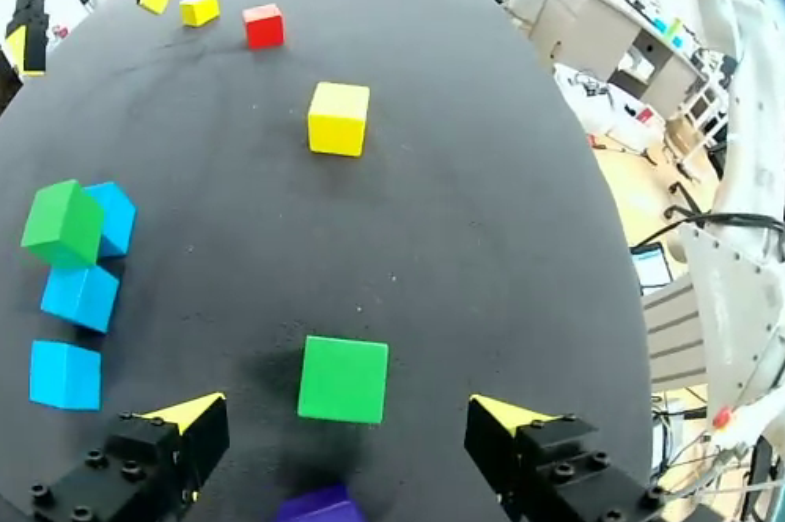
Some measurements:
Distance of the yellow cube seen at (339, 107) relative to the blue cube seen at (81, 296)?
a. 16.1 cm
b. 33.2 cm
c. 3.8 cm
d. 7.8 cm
a. 16.1 cm
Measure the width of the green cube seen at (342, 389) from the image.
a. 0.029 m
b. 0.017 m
a. 0.029 m
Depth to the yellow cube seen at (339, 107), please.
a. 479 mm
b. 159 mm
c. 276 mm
b. 159 mm
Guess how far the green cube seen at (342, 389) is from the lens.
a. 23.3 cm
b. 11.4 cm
b. 11.4 cm
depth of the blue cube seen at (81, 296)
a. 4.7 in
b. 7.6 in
a. 4.7 in
